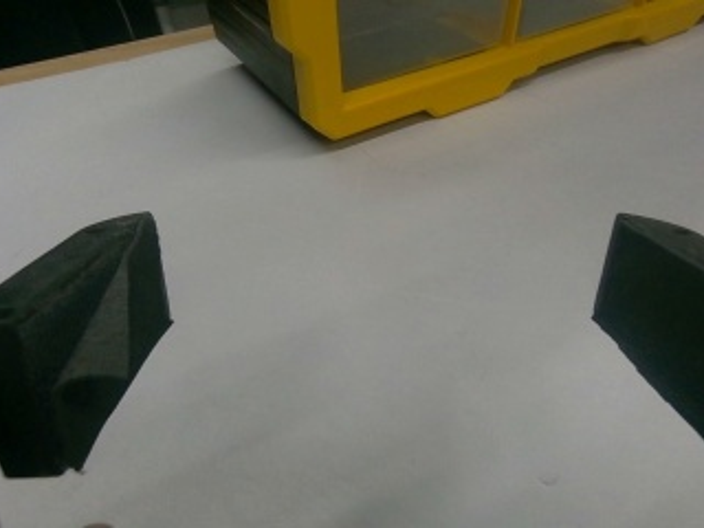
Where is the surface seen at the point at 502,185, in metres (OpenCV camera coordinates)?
(0.074, -0.038, 0.231)

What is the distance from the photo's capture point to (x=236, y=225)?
0.217 metres

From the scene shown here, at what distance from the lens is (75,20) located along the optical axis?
1.251 meters

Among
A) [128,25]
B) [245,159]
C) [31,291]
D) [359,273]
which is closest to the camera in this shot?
[31,291]

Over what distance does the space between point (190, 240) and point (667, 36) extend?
0.373 metres

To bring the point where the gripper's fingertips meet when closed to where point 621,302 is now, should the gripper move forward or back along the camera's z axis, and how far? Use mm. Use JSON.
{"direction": "back", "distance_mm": 20}

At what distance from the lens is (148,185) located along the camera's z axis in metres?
0.242

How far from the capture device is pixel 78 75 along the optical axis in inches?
13.61

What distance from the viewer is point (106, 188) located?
0.241 metres

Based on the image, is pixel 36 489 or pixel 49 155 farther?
pixel 49 155

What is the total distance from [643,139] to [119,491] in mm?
288

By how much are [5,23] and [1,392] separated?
149.7 centimetres

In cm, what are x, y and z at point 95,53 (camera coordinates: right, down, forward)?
(-20.1, -16.5, 37.7)

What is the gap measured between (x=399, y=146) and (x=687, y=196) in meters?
0.141

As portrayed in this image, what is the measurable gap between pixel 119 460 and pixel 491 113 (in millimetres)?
254

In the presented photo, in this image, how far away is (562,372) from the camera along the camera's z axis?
15.6cm

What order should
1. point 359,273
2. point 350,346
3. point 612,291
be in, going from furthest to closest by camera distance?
1. point 359,273
2. point 350,346
3. point 612,291

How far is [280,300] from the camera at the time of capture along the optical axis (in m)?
0.183

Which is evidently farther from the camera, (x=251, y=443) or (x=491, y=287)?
(x=491, y=287)

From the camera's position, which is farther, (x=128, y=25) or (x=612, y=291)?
(x=128, y=25)

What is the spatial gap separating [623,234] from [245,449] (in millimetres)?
115

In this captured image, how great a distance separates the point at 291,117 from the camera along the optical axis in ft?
0.942

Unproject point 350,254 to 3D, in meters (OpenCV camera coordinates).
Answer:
(0.000, -0.004, 0.201)

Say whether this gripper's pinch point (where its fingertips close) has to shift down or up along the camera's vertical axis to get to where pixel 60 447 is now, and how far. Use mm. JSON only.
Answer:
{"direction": "down", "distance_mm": 29}

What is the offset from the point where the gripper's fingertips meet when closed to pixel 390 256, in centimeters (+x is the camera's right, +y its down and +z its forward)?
(0.9, 0.1, 9.1)

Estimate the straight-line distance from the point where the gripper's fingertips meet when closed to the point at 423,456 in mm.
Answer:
69

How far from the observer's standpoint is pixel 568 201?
8.66 inches
